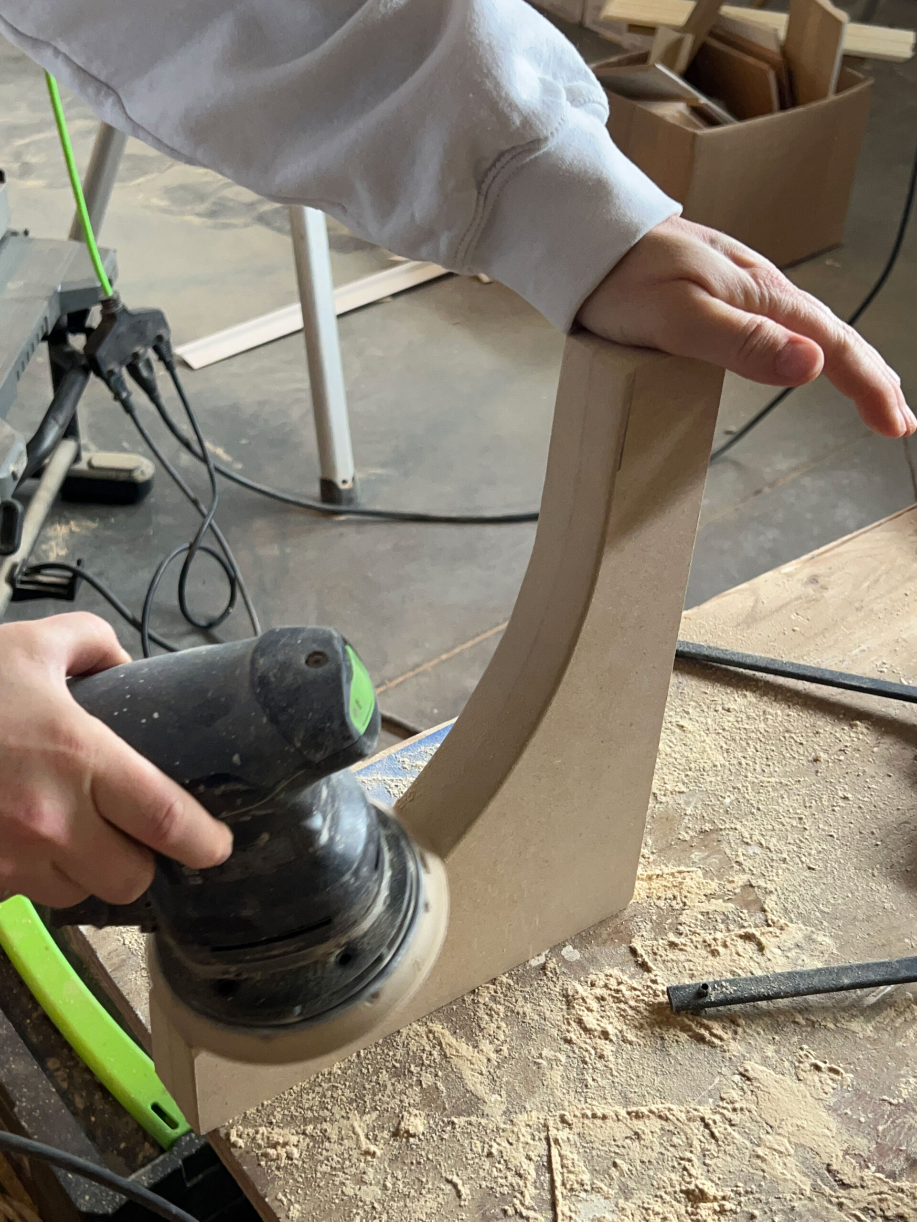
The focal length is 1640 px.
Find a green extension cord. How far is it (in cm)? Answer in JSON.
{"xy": [76, 184], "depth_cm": 157.3}
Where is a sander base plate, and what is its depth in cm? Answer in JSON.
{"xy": [336, 1019], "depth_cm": 90.6}
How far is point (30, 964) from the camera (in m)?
1.13
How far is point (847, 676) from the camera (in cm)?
115.4
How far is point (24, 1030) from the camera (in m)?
1.12
